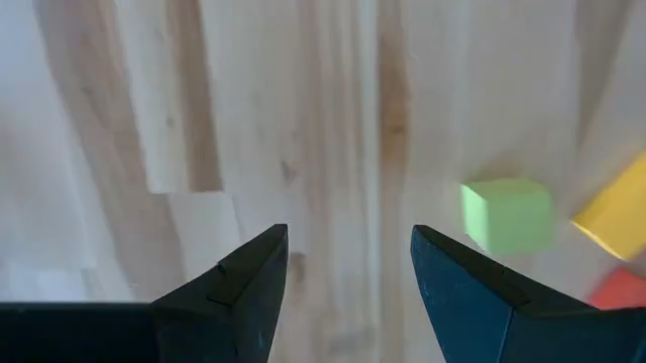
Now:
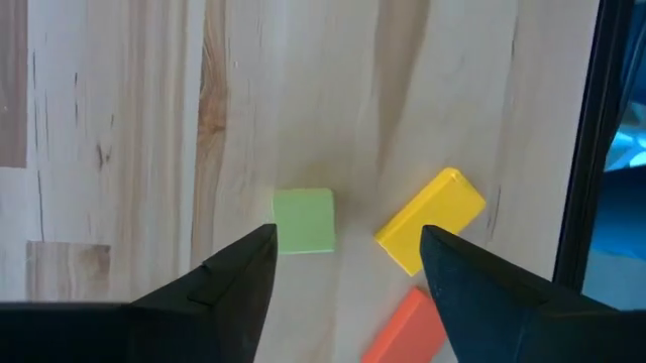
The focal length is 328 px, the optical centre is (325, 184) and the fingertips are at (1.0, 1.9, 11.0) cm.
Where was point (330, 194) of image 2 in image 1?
[541, 186]
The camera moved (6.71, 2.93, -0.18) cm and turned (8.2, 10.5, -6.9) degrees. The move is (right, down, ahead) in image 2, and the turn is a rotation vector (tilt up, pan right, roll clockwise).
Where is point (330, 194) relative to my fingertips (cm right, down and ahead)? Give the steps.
Same point in image 1: (541, 186)
Lens distortion: small
Without the rotation = (541, 186) rotated by (-8.2, -10.5, 6.9) degrees = (462, 252)
Shift in x = 462 − 330 = 132 px
Pixels from centre = 462 − 325 = 137 px
Depth = (focal length × move right − pixels from centre × move ahead) / shift = (328 × 6.71 − 137 × (-0.18)) / 132 = (2200.88 − (-24.66)) / 132 = 2225.54 / 132 = 16.9 cm
Right of the camera = (x − centre x) × depth / focal length = (330 − 325) × 16.9 / 328 = 0.3 cm
Down from the camera = (y − centre y) × depth / focal length = (194 − 184) × 16.9 / 328 = 0.5 cm
From the fingertips = (right, down, depth) − fingertips = (0.3, 0.5, 16.9) − (1.0, 1.9, 11.0) = (-0.7, -1.4, 5.9) cm
If I closed now, would that point be between the fingertips? no
